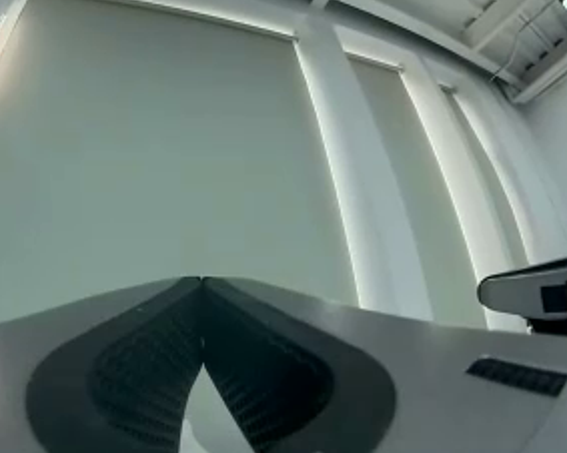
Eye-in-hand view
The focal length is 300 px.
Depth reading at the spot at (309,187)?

1.40 meters.

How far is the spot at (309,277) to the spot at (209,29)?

1.35 meters.

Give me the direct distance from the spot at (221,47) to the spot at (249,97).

0.35 meters.

